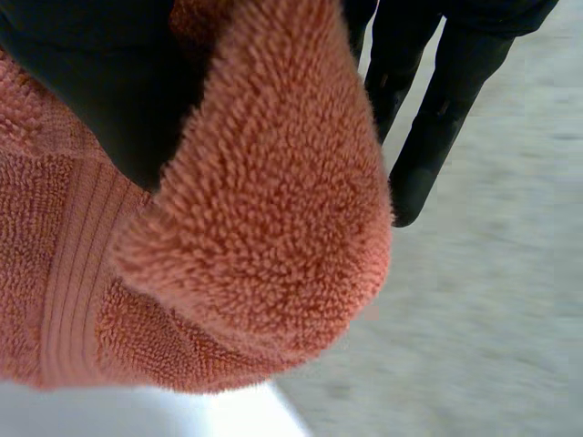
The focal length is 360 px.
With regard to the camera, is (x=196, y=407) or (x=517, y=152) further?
(x=517, y=152)

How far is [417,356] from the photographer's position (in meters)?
0.50

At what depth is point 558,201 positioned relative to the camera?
1.643 feet

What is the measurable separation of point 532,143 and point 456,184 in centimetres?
12.4

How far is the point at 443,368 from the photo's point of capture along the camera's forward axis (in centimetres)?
48.4

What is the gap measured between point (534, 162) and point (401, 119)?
0.680ft

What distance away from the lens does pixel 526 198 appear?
0.51 metres

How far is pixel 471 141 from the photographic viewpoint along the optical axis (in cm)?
56.0

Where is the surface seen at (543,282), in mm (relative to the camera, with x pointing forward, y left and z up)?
(479, -343, -90)

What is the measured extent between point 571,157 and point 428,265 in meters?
0.26

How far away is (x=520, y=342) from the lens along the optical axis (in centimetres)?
46.7

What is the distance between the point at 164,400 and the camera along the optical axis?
310 millimetres

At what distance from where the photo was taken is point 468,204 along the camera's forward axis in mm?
535

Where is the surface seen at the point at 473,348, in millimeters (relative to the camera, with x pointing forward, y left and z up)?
(480, -249, -179)

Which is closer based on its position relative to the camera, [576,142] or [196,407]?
[196,407]

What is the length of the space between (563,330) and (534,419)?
0.385 feet

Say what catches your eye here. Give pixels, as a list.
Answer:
- towel (255,247)

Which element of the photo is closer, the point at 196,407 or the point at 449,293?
the point at 196,407
